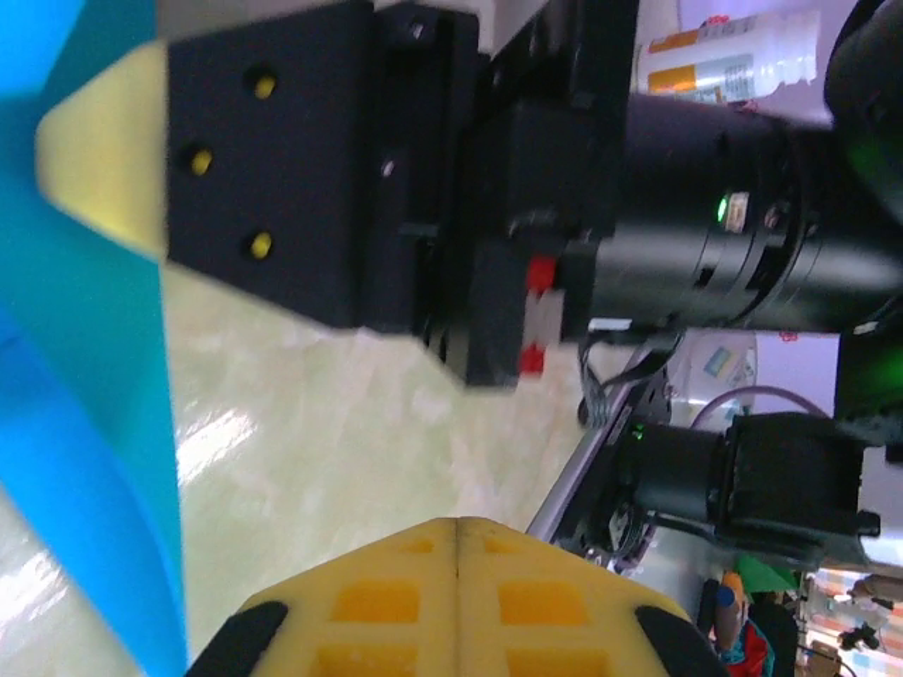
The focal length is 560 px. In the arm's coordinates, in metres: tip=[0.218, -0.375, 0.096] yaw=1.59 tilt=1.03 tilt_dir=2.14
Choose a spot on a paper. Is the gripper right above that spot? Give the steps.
Paper: pixel (100, 466)
Spot straight below the gripper: (197, 442)
Offset right in the image ≈ -0.024 m
Offset up in the image ≈ -0.001 m
Image right, in the arm's axes = (cos(yaw), sin(yaw)) = (cos(1.59), sin(1.59)) = (-0.019, 1.000)
Image up, in the arm's axes = (-sin(yaw), cos(yaw)) = (-1.000, -0.019)
Move = offset right * image right + offset up * image up = -0.024 * (-0.019, 1.000) + (-0.001) * (-1.000, -0.019) = (0.001, -0.024) m
Goal = tip + move = (0.218, -0.375) + (0.001, -0.024) = (0.219, -0.399) m
Distance to move = sqrt(0.001^2 + (-0.024)^2) = 0.024 m
Lined up (within 0.02 m)? 0.024 >= 0.02, so no
